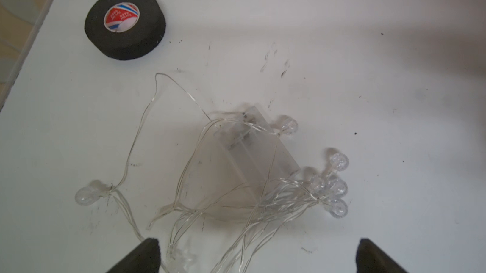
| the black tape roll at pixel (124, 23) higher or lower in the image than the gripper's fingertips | higher |
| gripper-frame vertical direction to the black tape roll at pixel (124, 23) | up |
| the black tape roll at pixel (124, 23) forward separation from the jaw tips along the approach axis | 20 cm |
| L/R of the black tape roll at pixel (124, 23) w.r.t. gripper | left |
